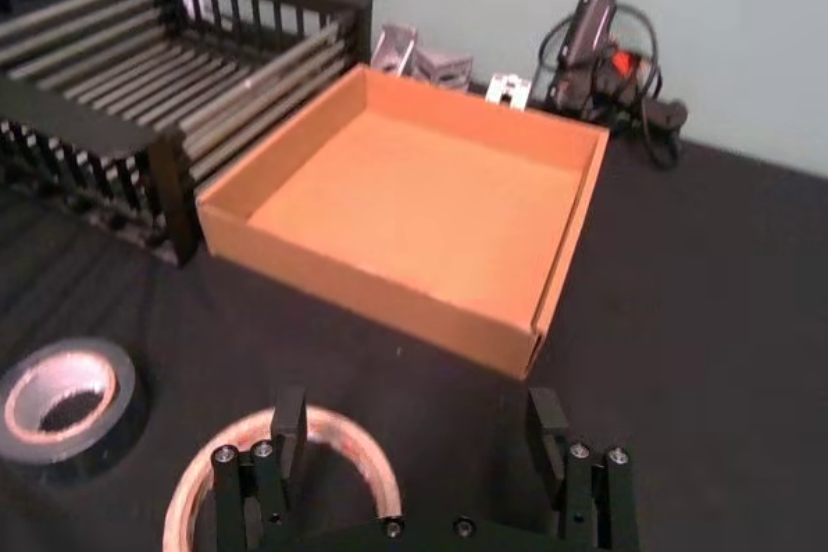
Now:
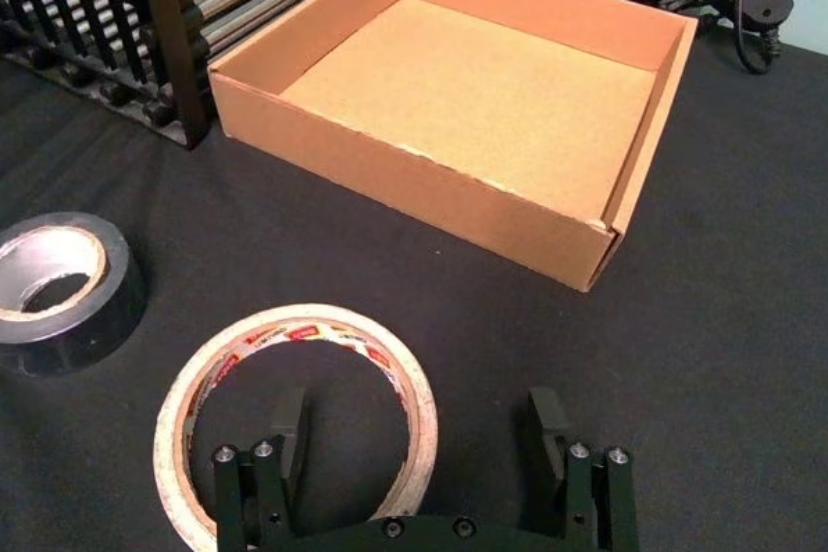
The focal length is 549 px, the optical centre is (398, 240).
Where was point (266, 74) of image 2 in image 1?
[244, 198]
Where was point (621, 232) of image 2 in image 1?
[544, 333]
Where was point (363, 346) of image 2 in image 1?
[337, 442]
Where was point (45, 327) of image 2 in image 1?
[66, 445]
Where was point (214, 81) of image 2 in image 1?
[201, 213]
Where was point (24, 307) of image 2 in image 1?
[41, 425]
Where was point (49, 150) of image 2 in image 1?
[54, 275]
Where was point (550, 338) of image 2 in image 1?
[493, 423]
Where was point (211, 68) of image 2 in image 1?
[199, 201]
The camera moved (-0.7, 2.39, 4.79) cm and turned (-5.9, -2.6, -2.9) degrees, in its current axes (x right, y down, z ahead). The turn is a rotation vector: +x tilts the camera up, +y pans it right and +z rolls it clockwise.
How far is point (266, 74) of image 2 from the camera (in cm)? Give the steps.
Same point in image 1: (244, 198)
Lens distortion: small
Without the rotation = (244, 198) rotated by (5.9, 2.6, 2.9) degrees = (272, 134)
Shift in y = 134 - 74 = 60 px
Pixels from centre = 134 - 240 = -106 px
Depth = (focal length * move down - pixels from centre * move ahead) / shift = (549 * 2.39 - (-106) * 4.79) / 60 = (1312.11 - (-507.74)) / 60 = 1819.85 / 60 = 30.3 cm
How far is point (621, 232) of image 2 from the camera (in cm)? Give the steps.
Same point in image 1: (544, 333)
Lens distortion: small
Without the rotation = (544, 333) rotated by (5.9, 2.6, 2.9) degrees = (565, 284)
Shift in x = 565 - 621 = -56 px
Pixels from centre = 565 - 398 = 167 px
Depth = (focal length * move right - pixels from centre * move ahead) / shift = (549 * (-0.7) - 167 * 4.79) / (-56) = (-384.3 - 799.93) / (-56) = -1184.23 / (-56) = 21.1 cm
